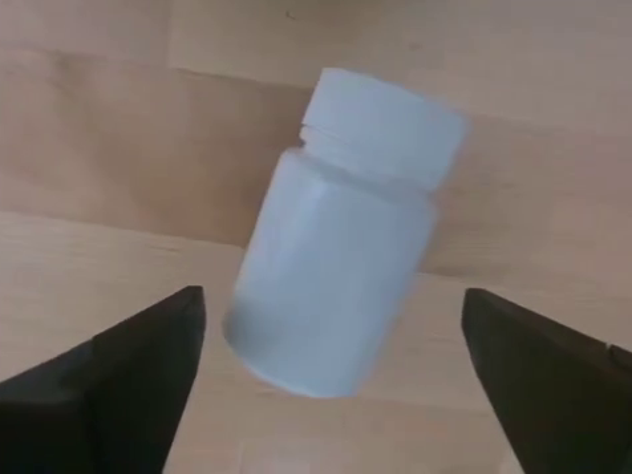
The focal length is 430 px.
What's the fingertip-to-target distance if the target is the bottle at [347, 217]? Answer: 3.1 cm.
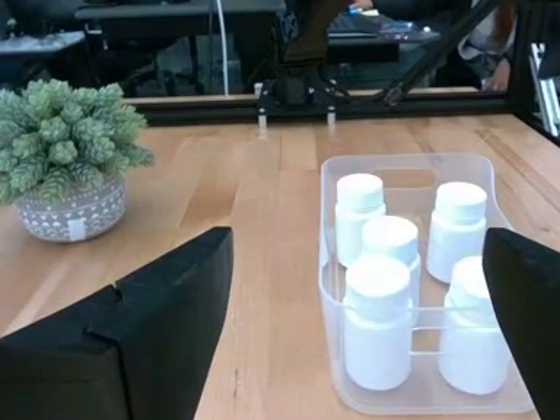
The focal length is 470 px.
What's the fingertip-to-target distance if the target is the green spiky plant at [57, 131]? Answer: 35.6 cm.
